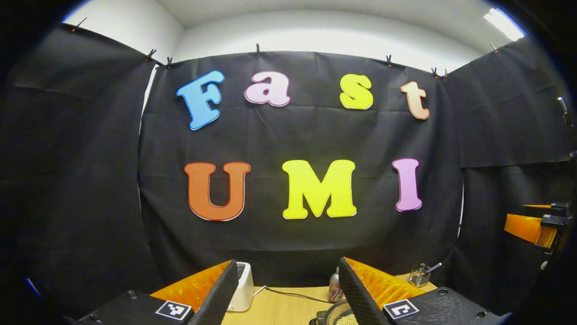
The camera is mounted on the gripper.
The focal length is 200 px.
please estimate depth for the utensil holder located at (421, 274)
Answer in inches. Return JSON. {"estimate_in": 21.0}
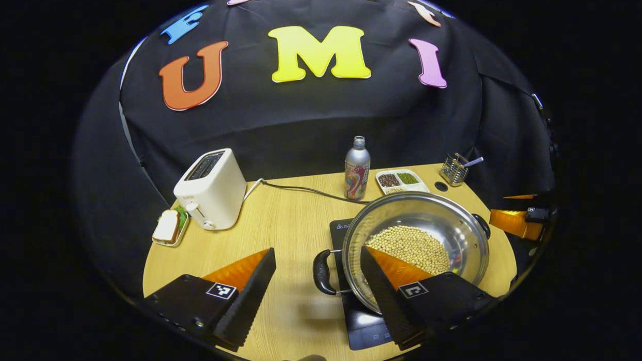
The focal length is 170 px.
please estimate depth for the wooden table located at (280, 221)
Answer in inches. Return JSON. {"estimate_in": 15.9}
